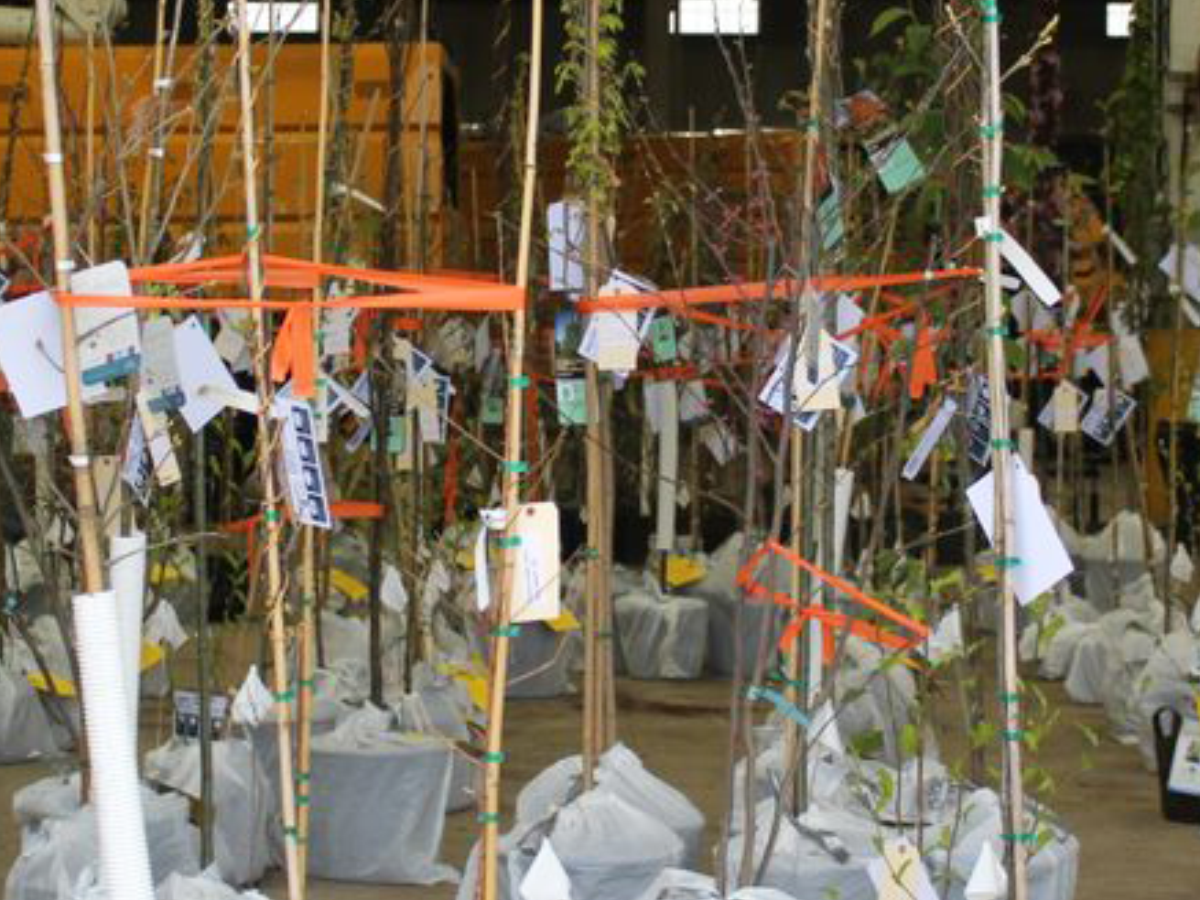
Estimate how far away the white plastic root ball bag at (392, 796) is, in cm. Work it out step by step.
Endpoints: (380, 711), (380, 885)
Actual size ≈ 34.9 cm
Size in pixels = 885 - 711 = 174 px
Focal length ≈ 2810 px
Distance from the camera = focal length × actual size / size in pixels = 2810 × 34.9 / 174 = 563.6 cm
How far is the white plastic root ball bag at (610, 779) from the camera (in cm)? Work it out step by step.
Endpoints: (517, 797), (704, 815)
Actual size ≈ 32.3 cm
Size in pixels = √((704 - 517)² + (815 - 797)²) = 188 px
Distance from the camera = focal length × actual size / size in pixels = 2810 × 32.3 / 188 = 482.8 cm
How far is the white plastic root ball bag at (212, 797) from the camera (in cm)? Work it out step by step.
Endpoints: (233, 733), (233, 884)
Actual size ≈ 29.2 cm
Size in pixels = 884 - 733 = 151 px
Distance from the camera = focal length × actual size / size in pixels = 2810 × 29.2 / 151 = 543.4 cm
